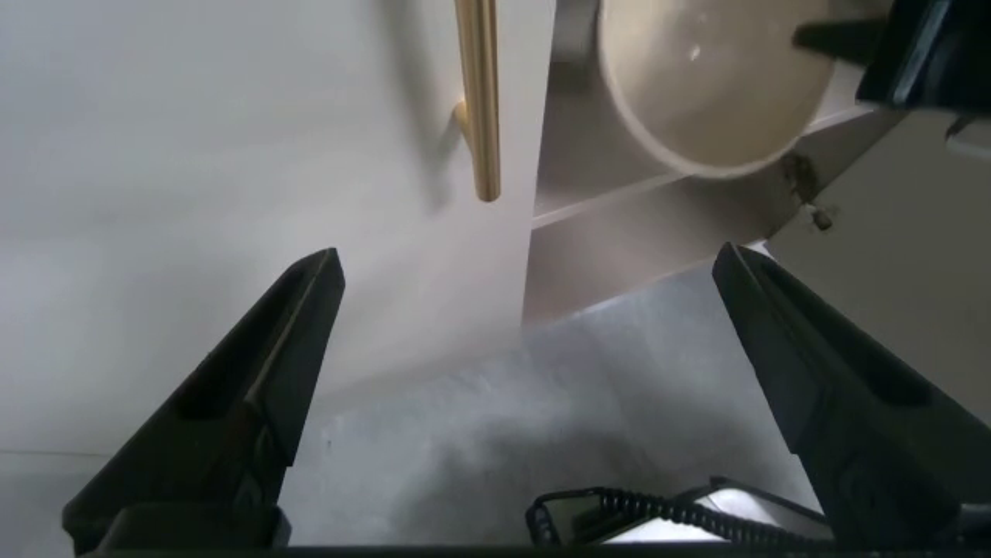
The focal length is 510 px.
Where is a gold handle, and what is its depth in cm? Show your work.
Position in the image: (476, 110)
Endpoints: (460, 101), (497, 100)
Apparent size = sqrt((497 - 460)^2 + (101 - 100)^2) = 37 px
Physical size: about 1.4 cm
Distance = focal length * physical size / apparent size = 510 * 1.4 / 37 = 19.3 cm
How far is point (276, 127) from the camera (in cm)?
18.3
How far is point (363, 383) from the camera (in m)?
0.541
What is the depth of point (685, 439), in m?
0.701
